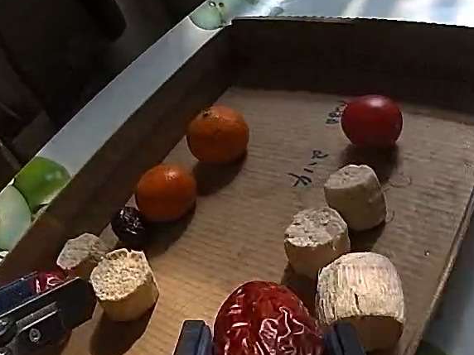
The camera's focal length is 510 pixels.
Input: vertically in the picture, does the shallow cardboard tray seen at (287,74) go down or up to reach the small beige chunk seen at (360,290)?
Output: down
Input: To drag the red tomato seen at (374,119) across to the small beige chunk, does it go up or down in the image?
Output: down
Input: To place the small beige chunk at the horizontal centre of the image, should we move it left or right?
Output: left
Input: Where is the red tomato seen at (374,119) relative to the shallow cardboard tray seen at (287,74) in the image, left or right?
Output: right
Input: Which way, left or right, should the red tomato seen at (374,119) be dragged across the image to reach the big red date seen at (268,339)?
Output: left
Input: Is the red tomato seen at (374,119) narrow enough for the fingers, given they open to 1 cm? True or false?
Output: false
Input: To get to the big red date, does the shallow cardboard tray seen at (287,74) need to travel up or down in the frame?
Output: down
